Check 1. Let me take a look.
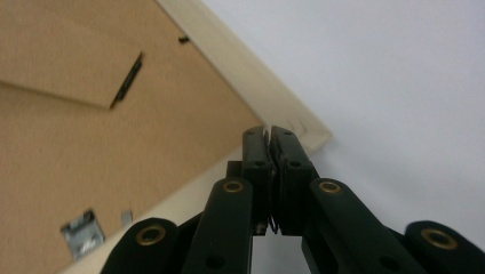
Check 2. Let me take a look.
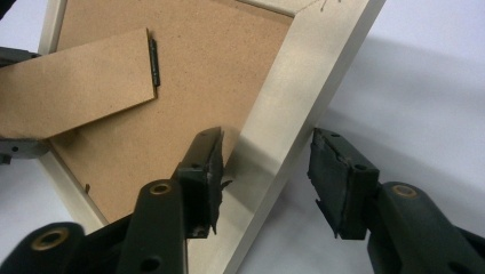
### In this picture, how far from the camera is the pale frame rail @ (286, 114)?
I'd estimate 3.5 in.

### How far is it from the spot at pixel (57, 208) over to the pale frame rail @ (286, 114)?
Just about 9.2 in.

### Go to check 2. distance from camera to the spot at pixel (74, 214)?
Approximately 7.9 in.

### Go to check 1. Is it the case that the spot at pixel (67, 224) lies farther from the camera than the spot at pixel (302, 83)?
no

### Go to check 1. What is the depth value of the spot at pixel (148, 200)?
Estimated at 3.9 in.

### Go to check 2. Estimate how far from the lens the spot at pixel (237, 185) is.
Estimated at 3.9 in.

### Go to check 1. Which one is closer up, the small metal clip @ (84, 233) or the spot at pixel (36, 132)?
Going with the small metal clip @ (84, 233).

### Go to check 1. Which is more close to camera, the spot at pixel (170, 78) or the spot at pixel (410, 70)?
Closer: the spot at pixel (170, 78)

